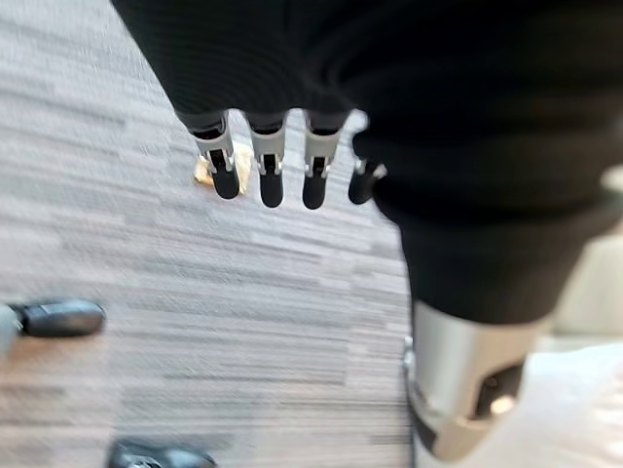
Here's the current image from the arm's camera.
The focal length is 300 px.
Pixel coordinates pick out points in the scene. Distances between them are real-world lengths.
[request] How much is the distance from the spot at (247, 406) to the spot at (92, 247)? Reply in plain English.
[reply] A string stretched from the spot at (247, 406) to the spot at (92, 247) would measure 15.9 inches.
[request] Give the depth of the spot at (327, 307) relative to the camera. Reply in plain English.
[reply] Relative to the camera, the spot at (327, 307) sits at a depth of 27.3 inches.
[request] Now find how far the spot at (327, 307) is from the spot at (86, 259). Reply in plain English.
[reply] The distance of the spot at (86, 259) from the spot at (327, 307) is about 18.2 inches.
